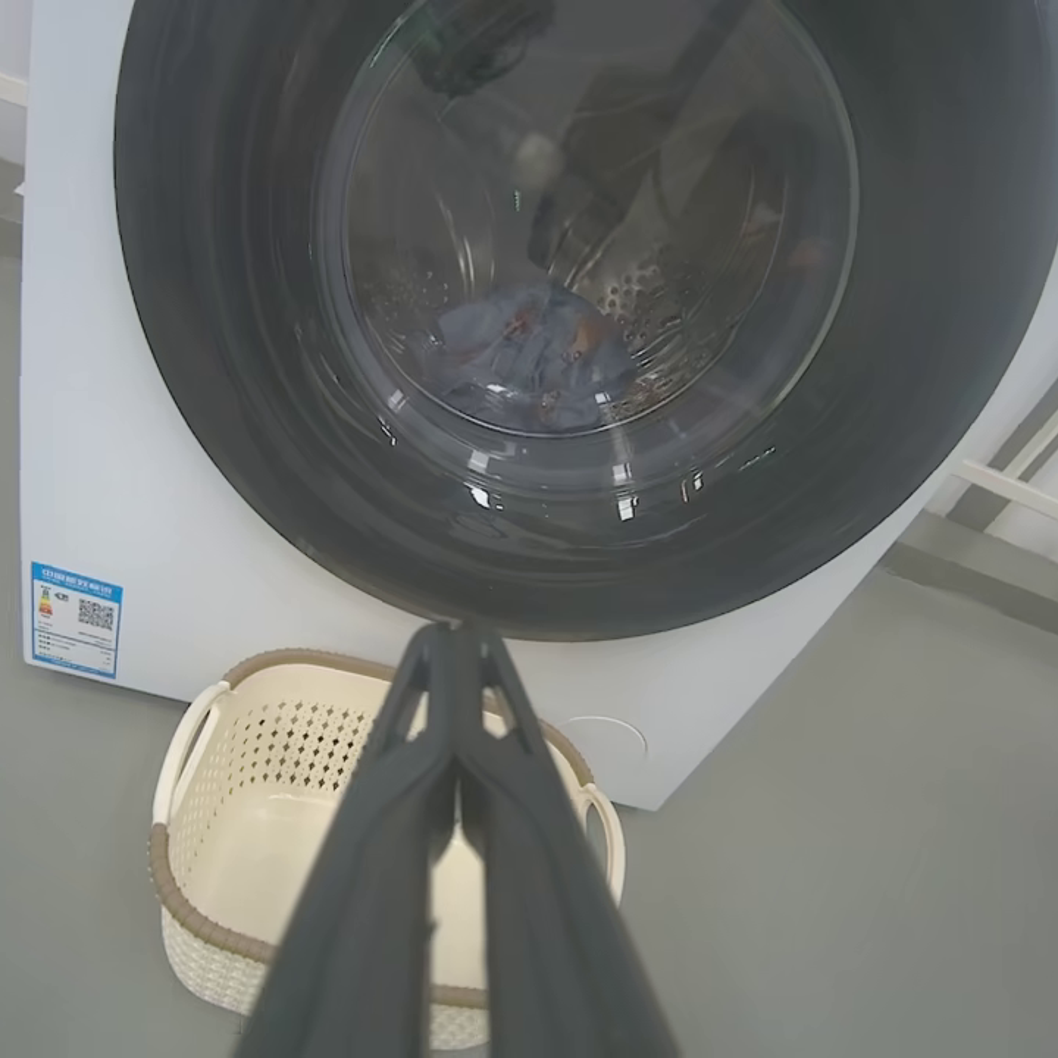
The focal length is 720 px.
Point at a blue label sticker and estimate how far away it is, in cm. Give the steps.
Location: (74, 600)
Edges: (32, 616), (119, 625)
Size in the image = sqrt((119 - 32)**2 + (625 - 616)**2) = 87 px
Real size ~ 6.6 cm
Distance = focal length * real size / size in the image = 720 * 6.6 / 87 = 54.6 cm
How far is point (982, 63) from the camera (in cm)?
29.7
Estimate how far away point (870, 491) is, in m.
0.409
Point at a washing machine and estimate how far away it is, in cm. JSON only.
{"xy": [341, 357], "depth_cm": 42.1}
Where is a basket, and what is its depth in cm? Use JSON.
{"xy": [276, 725], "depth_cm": 52.0}
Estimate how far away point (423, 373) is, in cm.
43.8
